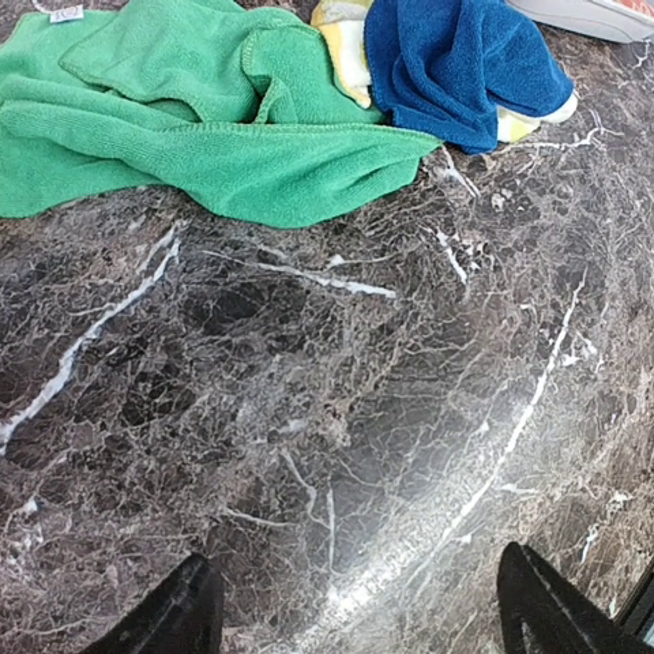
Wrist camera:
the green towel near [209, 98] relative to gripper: left 8.1 centimeters, up 11.0 centimeters, forward 19.3 centimeters
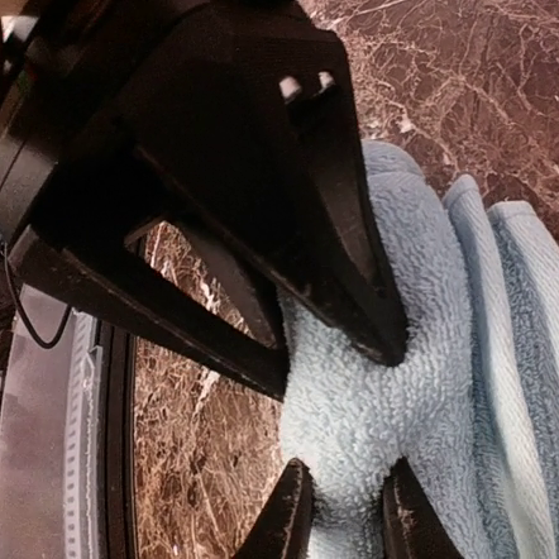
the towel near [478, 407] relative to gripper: right 3.4 centimeters, up 0.8 centimeters, forward 1.4 centimeters
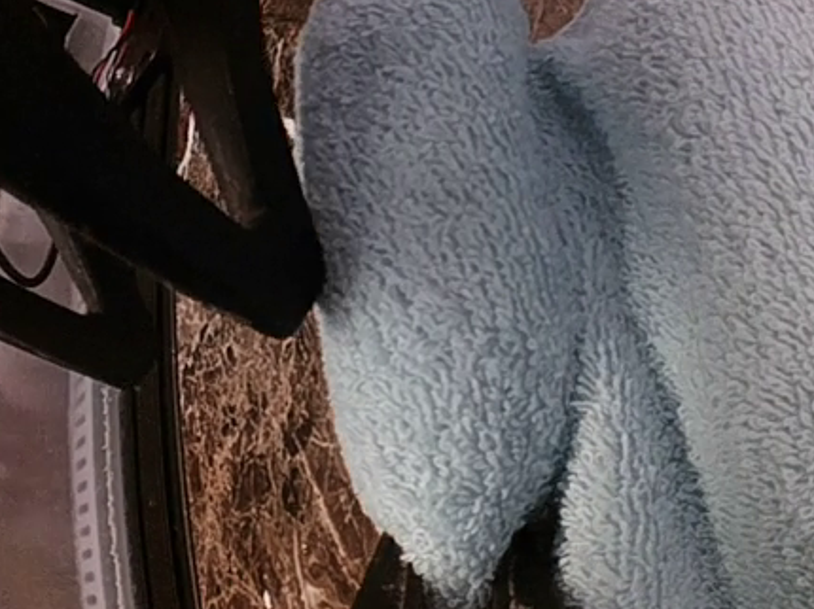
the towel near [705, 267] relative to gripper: right 3.5 centimeters, up 4.5 centimeters, forward 1.3 centimeters
